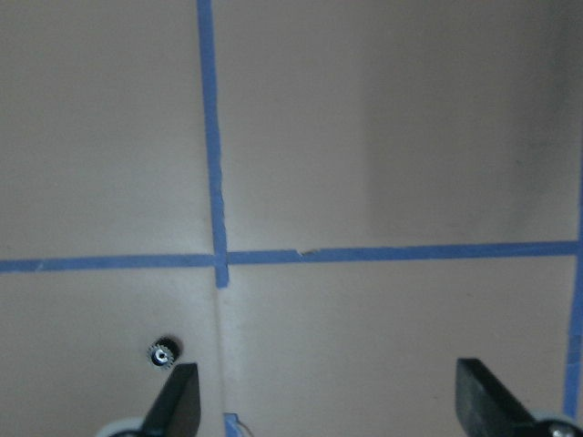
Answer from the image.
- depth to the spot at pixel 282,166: 28.9 centimeters.
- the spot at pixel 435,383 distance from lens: 30.7 centimeters.
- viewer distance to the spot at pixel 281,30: 27.4 centimeters.
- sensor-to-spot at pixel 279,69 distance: 27.8 centimeters.
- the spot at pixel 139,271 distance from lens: 31.2 centimeters.
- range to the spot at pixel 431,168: 28.1 centimeters.
